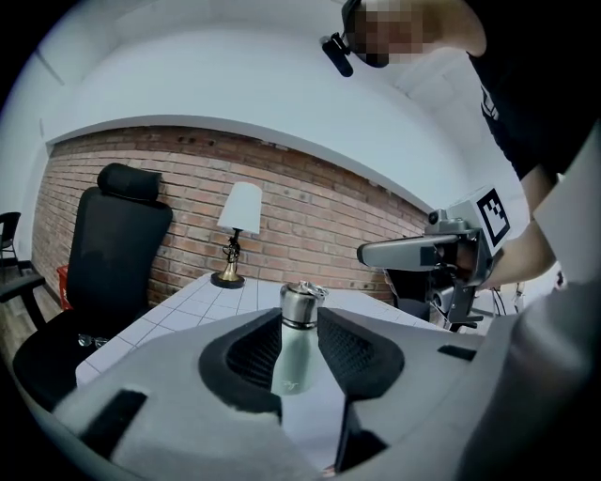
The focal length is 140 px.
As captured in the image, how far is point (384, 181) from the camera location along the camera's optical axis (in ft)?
2.49

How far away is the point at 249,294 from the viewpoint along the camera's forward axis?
0.45m

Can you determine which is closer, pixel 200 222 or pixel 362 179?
pixel 200 222

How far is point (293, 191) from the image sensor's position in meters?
0.70

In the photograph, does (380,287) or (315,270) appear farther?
(380,287)

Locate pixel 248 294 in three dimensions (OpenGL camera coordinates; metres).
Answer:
(-0.172, -0.188, -0.441)

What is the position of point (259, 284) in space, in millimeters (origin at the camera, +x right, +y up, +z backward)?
(-173, -197, -583)

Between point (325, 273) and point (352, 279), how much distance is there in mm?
186

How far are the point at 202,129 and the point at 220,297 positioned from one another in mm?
857

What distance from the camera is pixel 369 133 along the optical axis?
0.68 metres

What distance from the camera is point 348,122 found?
640 mm

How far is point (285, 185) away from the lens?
2.275 feet

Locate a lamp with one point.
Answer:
[238, 231]

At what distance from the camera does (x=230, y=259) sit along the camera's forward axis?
0.50 metres

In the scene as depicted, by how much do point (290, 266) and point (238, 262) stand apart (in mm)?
247

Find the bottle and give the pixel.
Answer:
(293,362)

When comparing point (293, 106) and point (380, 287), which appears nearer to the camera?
point (293, 106)

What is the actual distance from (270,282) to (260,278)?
52mm

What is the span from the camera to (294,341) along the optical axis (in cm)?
13.4
